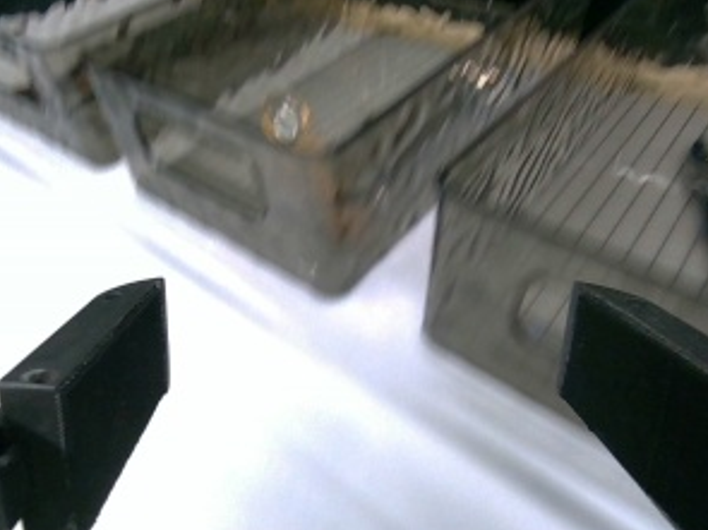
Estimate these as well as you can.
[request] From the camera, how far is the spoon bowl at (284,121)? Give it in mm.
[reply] 332
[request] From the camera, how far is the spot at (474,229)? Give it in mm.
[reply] 158
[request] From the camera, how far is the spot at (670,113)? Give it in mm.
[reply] 320
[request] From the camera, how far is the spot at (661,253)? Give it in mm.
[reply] 241
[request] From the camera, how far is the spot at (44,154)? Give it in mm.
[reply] 321
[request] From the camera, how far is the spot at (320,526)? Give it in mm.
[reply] 163
